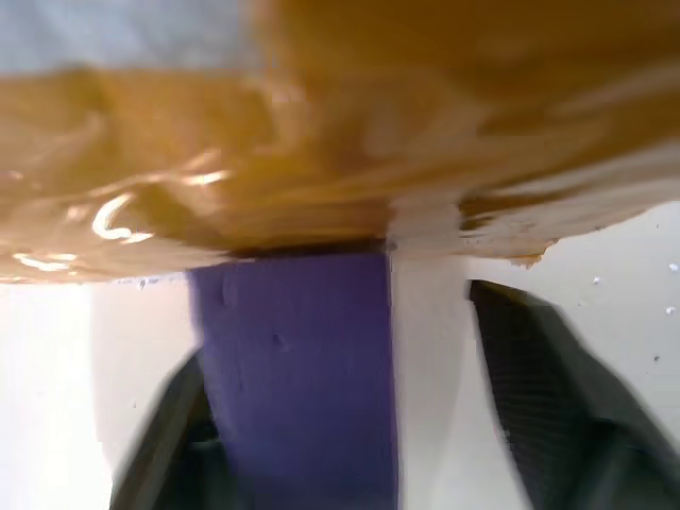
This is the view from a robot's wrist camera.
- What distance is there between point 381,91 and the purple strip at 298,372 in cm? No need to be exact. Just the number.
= 4
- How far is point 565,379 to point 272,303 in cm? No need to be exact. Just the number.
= 5
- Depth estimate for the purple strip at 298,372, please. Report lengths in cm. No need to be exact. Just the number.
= 6
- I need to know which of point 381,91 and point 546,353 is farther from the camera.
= point 546,353
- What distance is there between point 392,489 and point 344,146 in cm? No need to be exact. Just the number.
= 5
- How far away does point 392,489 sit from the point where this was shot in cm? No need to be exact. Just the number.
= 6
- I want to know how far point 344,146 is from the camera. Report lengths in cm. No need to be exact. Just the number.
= 5
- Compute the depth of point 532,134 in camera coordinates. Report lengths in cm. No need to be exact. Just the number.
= 5
